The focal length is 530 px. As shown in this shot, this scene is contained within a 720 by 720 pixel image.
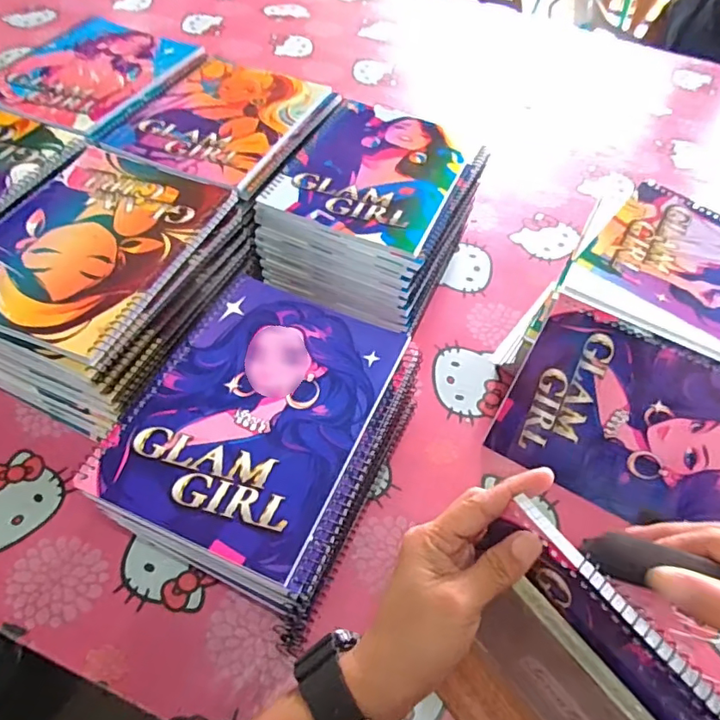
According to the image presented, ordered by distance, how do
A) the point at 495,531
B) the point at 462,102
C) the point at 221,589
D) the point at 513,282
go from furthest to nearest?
the point at 462,102 > the point at 513,282 > the point at 221,589 > the point at 495,531

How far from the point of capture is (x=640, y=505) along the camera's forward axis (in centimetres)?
42.1

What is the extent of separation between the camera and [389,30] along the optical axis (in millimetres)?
963

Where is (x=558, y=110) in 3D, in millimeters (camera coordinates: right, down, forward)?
(306, -381, 823)

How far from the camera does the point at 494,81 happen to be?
2.848 ft

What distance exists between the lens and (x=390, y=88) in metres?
0.839

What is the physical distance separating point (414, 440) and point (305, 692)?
233 mm

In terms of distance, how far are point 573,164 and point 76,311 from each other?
2.164ft

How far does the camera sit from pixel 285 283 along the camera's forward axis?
0.526m

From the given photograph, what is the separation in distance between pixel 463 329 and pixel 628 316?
0.176 metres

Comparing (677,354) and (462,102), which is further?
(462,102)

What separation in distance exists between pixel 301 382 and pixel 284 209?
0.166 m

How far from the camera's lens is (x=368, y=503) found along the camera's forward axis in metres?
0.423

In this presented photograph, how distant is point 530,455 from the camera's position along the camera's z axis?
17.61 inches

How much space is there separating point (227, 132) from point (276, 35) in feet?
1.690

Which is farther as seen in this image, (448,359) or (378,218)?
(448,359)

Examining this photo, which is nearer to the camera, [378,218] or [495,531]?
[495,531]

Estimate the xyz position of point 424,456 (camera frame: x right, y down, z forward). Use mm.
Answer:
(56, 84, 455)

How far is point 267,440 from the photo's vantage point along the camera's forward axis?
34.7 centimetres

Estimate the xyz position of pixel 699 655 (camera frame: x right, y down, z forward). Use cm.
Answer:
(24.5, 21.4, 36.7)

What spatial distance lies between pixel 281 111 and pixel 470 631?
1.651 ft

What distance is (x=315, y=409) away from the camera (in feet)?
1.187

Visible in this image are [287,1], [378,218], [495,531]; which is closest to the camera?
[495,531]
